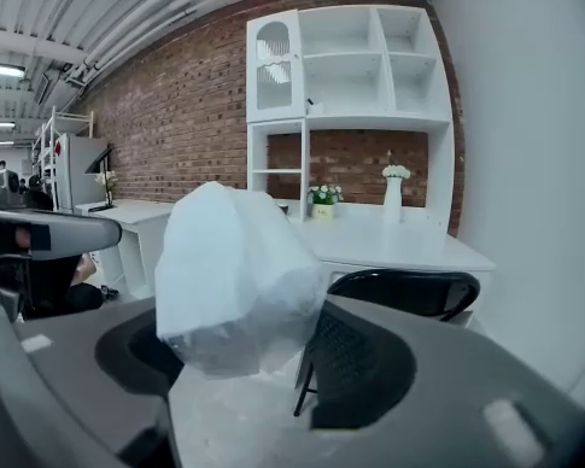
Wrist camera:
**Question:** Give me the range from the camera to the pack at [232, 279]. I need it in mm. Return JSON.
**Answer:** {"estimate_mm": 58}

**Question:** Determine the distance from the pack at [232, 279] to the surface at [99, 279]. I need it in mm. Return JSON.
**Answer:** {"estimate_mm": 2064}

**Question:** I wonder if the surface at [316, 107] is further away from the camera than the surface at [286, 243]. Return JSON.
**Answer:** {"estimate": true}

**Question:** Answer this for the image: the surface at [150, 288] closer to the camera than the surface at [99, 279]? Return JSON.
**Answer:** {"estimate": true}

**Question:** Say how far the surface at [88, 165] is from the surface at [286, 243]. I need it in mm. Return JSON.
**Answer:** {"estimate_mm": 2572}

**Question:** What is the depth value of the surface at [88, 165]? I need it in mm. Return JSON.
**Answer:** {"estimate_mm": 1147}

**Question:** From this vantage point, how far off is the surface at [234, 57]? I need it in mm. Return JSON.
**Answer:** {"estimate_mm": 914}

